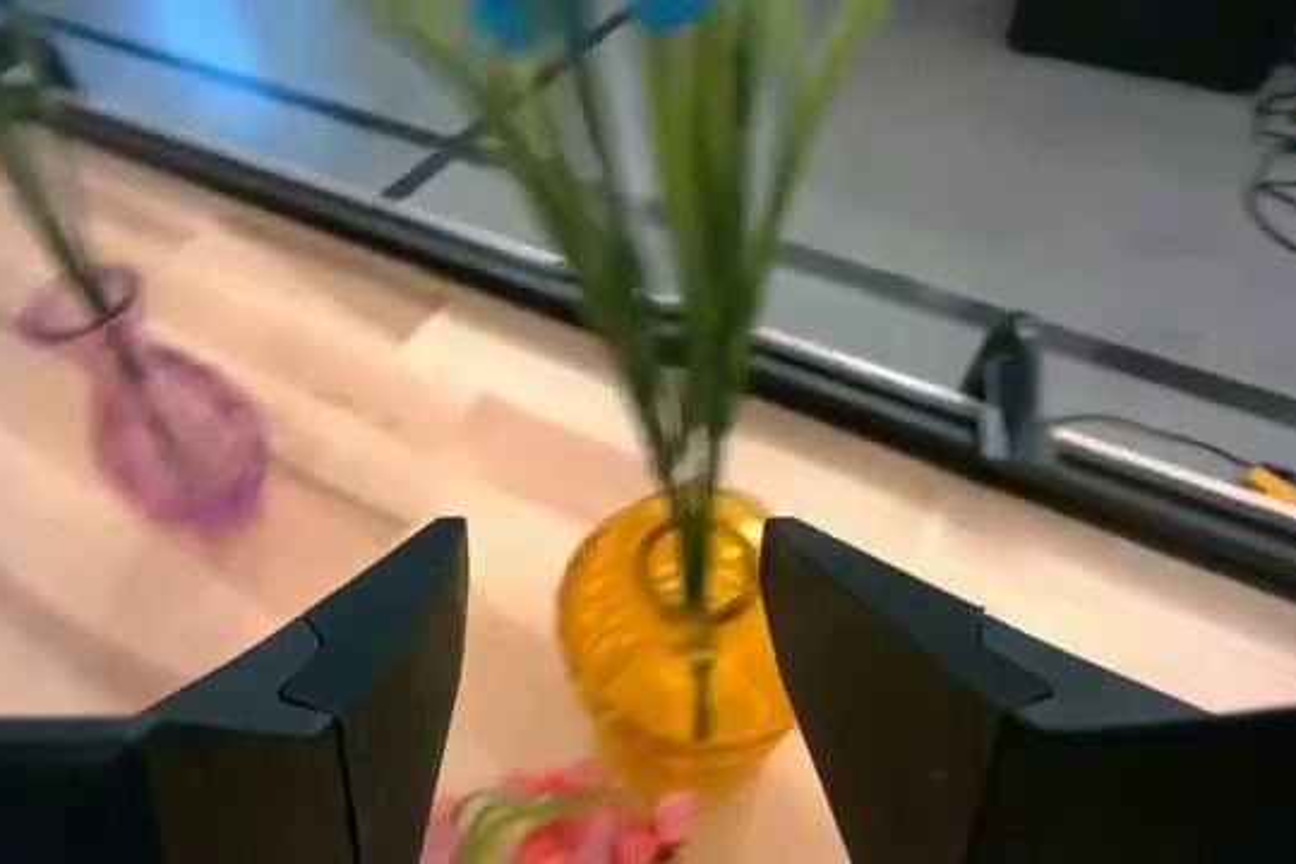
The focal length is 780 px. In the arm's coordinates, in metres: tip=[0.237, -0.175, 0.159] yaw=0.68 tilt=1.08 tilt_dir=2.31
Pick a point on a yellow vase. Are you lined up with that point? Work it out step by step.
Yellow vase: at (637, 637)
Where the gripper would land if lowered straight down: (652, 803)
Error right in the image ≈ -0.001 m
Error up in the image ≈ 0.026 m
Image right, in the arm's axes = (cos(yaw), sin(yaw)) = (cos(0.68), sin(0.68)) = (0.778, 0.629)
Image up, in the arm's axes = (-sin(yaw), cos(yaw)) = (-0.629, 0.778)
Move = error right × image right + error up × image up = -0.001 × (0.778, 0.629) + 0.026 × (-0.629, 0.778) = (-0.017, 0.020) m
Target = tip + move = (0.237, -0.175) + (-0.017, 0.020) = (0.220, -0.155) m
Distance to move = √((-0.017)² + 0.020²) = 0.026 m
Lined up (within 0.02 m)? 0.026 ≥ 0.02, so no
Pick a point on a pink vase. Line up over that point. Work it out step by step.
Pink vase: at (176, 433)
Where the gripper would land if lowered straight down: (652, 803)
Error right in the image ≈ -0.163 m
Error up in the image ≈ 0.124 m
Image right, in the arm's axes = (cos(yaw), sin(yaw)) = (cos(0.68), sin(0.68)) = (0.778, 0.629)
Image up, in the arm's axes = (-sin(yaw), cos(yaw)) = (-0.629, 0.778)
Move = error right × image right + error up × image up = -0.163 × (0.778, 0.629) + 0.124 × (-0.629, 0.778) = (-0.205, -0.006) m
Target = tip + move = (0.237, -0.175) + (-0.205, -0.006) = (0.032, -0.181) m
Distance to move = √((-0.205)² + (-0.006)²) = 0.205 m
Already lined up (within 0.02 m)? 0.205 ≥ 0.02, so no
